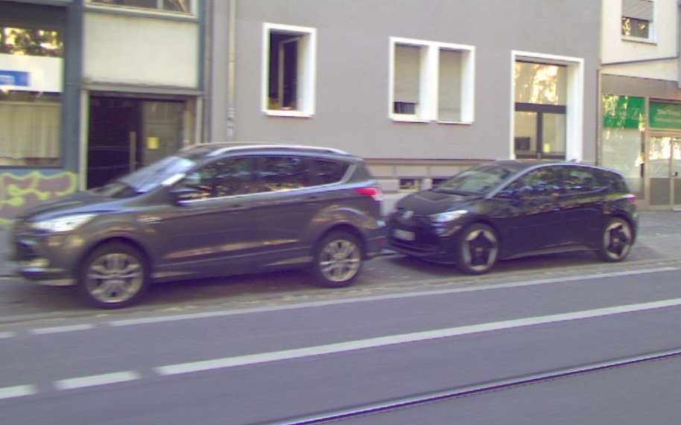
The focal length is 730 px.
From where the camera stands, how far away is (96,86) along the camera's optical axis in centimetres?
1386

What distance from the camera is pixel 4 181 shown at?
43.5 feet

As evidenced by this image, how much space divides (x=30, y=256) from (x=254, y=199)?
2.38m

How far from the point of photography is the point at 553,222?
11027 mm

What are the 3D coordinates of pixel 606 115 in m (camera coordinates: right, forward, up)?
(7.39, 19.77, 2.57)

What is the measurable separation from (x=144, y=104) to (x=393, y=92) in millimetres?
5546

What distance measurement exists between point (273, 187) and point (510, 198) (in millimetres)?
3631

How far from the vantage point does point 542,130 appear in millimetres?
20176

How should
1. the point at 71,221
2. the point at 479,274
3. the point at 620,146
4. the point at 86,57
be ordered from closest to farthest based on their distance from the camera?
the point at 71,221 → the point at 479,274 → the point at 86,57 → the point at 620,146

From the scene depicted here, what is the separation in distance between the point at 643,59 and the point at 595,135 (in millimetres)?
2909

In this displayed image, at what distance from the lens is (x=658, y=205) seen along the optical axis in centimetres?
2044

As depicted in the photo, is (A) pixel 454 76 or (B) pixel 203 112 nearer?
(B) pixel 203 112

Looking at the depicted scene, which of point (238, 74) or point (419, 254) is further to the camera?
point (238, 74)

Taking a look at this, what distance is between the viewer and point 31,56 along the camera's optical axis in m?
13.3

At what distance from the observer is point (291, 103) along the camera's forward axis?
16.6m

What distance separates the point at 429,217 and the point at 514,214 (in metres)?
1.26

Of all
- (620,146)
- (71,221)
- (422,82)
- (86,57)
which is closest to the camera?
(71,221)

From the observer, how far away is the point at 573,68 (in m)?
19.0

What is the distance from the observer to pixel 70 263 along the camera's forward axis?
7894 mm

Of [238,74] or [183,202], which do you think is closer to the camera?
[183,202]

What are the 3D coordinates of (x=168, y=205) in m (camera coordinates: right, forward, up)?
(-1.88, 8.28, 0.10)

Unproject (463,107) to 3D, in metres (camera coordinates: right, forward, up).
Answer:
(2.97, 17.44, 2.44)

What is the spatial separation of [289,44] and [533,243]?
1035 centimetres
